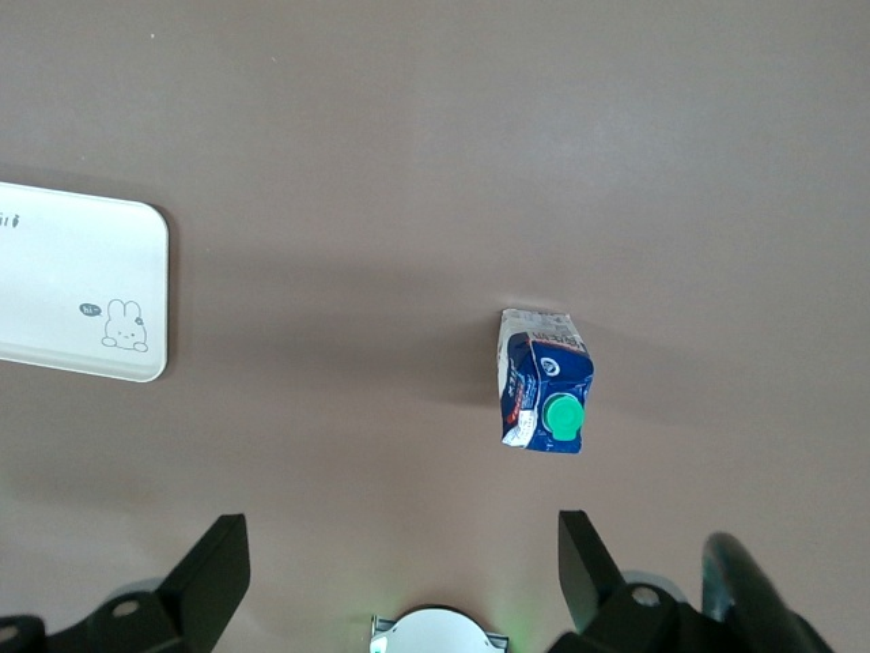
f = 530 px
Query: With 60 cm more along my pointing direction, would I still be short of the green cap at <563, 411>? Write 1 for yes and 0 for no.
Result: 0
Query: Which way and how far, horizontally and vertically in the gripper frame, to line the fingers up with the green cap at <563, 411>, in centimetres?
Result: It's 11.1 cm to the right and 3.4 cm down in the gripper's frame.
